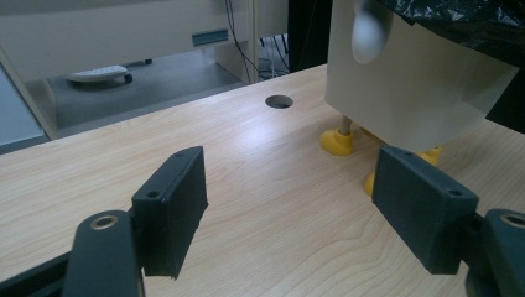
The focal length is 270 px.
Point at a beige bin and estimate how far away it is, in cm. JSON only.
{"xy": [420, 95], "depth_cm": 21.9}
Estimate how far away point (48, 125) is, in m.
1.241
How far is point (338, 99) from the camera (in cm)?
30.3
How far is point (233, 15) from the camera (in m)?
1.445
